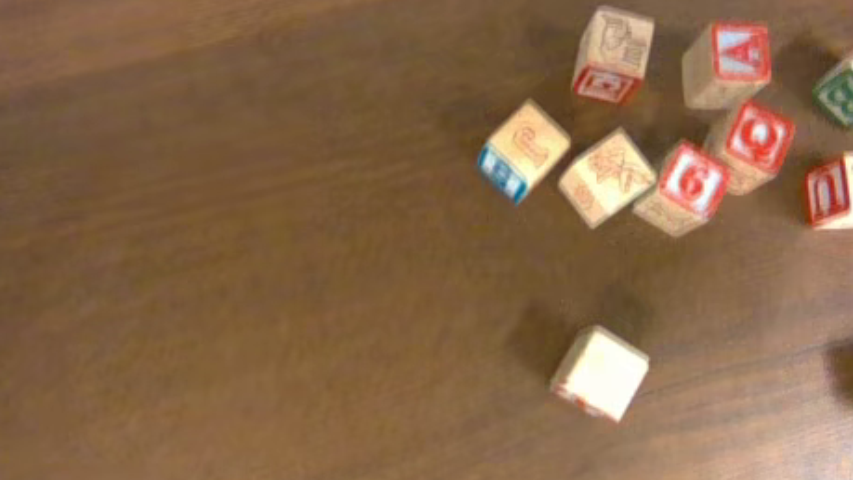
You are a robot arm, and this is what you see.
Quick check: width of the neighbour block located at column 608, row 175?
Just about 4.0 centimetres.
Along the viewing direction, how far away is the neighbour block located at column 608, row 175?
30.1 centimetres.
